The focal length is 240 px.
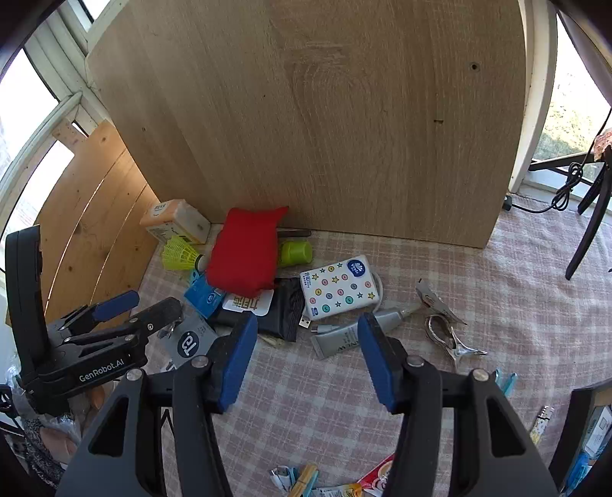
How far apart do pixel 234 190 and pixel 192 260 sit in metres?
0.135

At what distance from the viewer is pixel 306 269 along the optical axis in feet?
1.047

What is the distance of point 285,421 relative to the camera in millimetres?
229

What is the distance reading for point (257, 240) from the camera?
317 mm

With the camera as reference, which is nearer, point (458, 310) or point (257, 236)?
point (458, 310)

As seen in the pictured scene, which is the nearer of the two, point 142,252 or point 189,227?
point 189,227

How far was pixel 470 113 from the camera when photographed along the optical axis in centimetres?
13.7

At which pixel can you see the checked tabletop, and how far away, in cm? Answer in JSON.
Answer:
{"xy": [497, 306], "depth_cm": 21.4}

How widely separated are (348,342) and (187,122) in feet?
1.176

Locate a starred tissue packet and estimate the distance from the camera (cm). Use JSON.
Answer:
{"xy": [339, 287], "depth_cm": 25.8}

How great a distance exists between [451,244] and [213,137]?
0.352m

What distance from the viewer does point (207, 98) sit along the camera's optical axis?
0.736ft

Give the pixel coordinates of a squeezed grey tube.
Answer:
(352, 333)

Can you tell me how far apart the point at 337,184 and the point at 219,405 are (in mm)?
257

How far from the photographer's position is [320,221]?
1.093ft

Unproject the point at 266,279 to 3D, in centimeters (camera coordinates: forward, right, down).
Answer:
(28.8, -5.0, 3.0)

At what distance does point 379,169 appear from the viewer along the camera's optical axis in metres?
0.229

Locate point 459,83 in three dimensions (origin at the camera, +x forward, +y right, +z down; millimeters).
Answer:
(122, 125, -141)

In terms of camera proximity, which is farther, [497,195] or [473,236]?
[473,236]

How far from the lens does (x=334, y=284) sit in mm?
260
